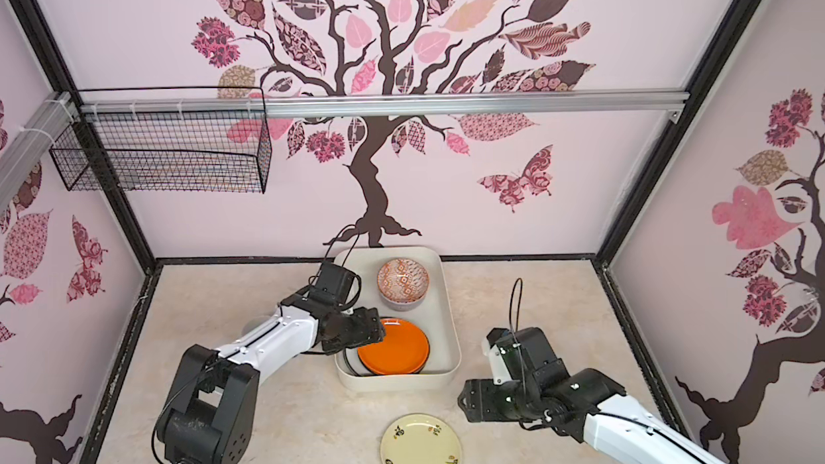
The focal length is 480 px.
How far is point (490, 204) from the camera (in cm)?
117.1
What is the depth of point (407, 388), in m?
0.979
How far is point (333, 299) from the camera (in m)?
0.784
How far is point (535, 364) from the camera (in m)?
0.636
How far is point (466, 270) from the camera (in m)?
1.215
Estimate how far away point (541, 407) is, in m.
0.603
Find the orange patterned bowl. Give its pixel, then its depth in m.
(403, 284), 1.128 m
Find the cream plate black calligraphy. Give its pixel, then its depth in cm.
(420, 451), 90.4 cm
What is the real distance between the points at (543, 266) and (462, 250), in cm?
20.7
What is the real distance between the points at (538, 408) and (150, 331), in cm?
85.8
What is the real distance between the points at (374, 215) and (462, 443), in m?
0.577
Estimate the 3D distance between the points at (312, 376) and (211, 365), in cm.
46.4
